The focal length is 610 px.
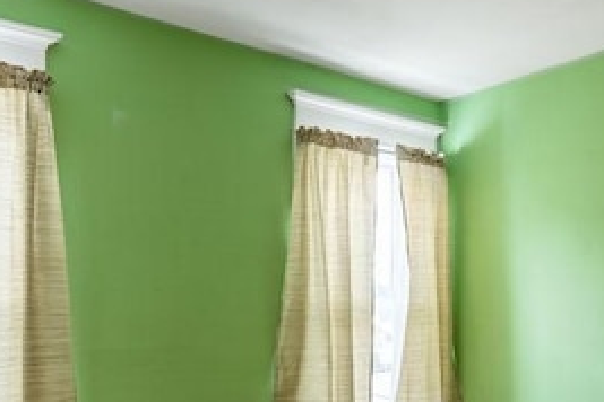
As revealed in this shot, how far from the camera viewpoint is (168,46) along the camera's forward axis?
2.86 meters

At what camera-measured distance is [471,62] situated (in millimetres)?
3217

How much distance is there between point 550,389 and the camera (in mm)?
2979

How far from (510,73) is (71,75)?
7.12ft

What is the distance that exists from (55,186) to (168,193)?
49 centimetres

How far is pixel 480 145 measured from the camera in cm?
357

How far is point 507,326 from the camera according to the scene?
327 centimetres

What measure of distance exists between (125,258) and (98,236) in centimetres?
14

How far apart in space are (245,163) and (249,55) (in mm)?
523

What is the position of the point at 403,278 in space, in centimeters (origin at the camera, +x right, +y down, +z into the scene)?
(59, 46, 344)

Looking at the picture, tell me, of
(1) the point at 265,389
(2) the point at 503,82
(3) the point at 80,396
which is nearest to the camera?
(3) the point at 80,396

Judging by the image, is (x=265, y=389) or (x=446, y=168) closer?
(x=265, y=389)

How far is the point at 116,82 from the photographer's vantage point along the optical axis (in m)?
2.69

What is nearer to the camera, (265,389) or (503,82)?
(265,389)

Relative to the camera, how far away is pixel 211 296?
2.78m

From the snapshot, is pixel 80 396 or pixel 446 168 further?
pixel 446 168

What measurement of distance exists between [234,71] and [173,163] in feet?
1.85

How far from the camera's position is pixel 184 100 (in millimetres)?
2857

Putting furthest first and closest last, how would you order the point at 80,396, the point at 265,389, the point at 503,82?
1. the point at 503,82
2. the point at 265,389
3. the point at 80,396

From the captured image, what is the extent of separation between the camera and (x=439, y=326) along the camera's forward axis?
343 cm

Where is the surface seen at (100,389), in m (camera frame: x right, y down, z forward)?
(-0.80, 0.77, 2.43)

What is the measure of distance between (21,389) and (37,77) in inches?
45.3

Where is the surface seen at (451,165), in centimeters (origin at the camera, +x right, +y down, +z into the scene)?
(92, -19, 372)
